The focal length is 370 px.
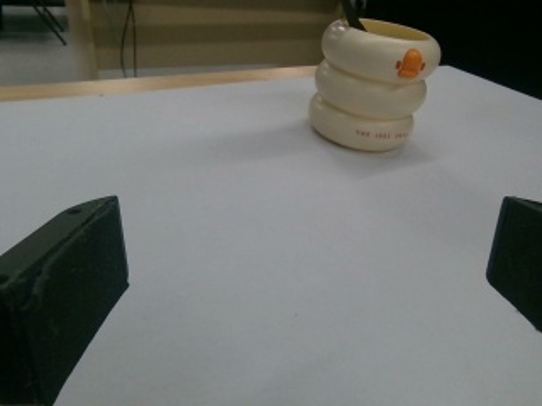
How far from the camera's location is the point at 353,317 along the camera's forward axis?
0.630ft

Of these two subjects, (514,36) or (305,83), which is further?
(514,36)

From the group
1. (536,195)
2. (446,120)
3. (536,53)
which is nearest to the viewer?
(536,195)

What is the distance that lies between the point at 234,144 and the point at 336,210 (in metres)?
0.116

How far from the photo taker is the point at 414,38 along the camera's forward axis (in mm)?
339

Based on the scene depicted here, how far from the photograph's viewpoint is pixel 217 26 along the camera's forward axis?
156.2cm

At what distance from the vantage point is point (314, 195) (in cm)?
27.9

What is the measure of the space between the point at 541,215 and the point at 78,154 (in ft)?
0.963

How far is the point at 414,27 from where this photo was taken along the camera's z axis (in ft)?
4.636

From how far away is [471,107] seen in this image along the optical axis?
0.495 metres

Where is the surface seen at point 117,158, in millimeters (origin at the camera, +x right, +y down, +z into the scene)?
(-120, -35, 286)

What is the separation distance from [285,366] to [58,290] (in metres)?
0.124

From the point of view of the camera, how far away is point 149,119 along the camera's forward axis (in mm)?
349

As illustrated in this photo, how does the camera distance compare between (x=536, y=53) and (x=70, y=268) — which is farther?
(x=536, y=53)

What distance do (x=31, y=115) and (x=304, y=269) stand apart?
0.282 metres

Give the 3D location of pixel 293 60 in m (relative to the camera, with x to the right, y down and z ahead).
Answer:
(0.115, -0.720, 1.847)

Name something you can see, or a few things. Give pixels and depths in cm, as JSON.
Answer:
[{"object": "holder", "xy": [373, 82], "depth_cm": 30.7}]

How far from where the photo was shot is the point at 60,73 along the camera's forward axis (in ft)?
7.382
